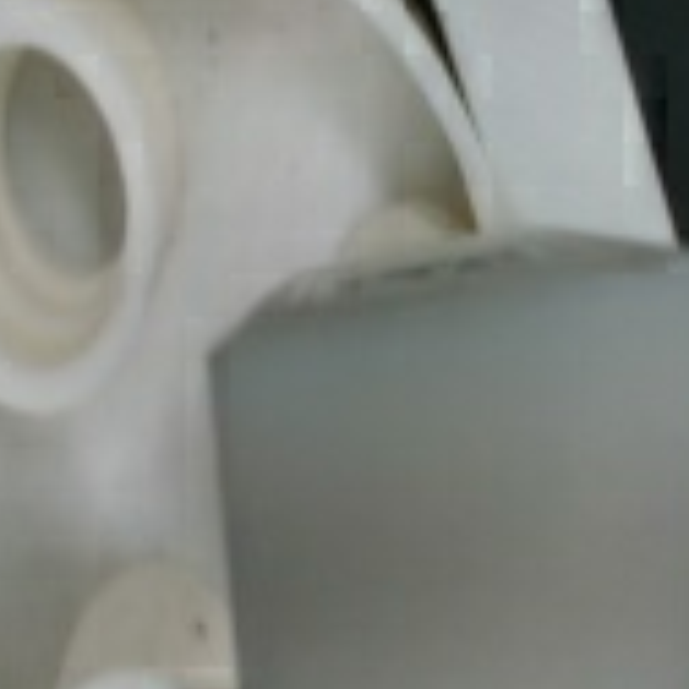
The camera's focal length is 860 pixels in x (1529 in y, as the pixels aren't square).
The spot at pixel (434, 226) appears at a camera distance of 13.1cm.
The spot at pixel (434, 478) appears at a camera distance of 7.1cm.
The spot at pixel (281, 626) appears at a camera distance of 7.3cm.
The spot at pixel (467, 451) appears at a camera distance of 7.1cm.
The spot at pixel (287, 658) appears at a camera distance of 7.3cm.
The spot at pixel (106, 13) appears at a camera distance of 12.1cm.
